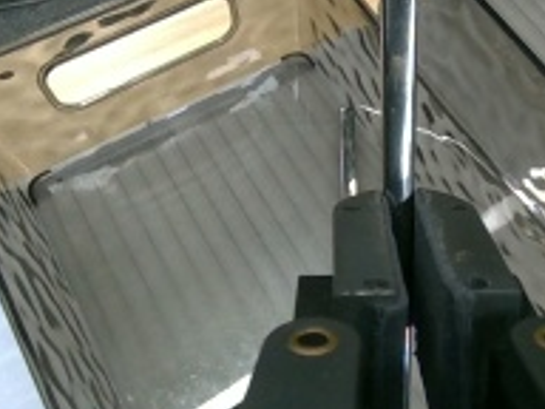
The camera is separated from the point at column 183, row 347 by 26 cm.
The camera is separated from the thin metal rod at pixel column 398, row 29 by 9 cm.
The camera sees the point at column 228, row 350 at a depth of 25 cm.
From where the picture was taken, the point at column 520, row 143 is about 25 cm away.
The range from the camera to the point at column 78, row 293 is 27 cm.
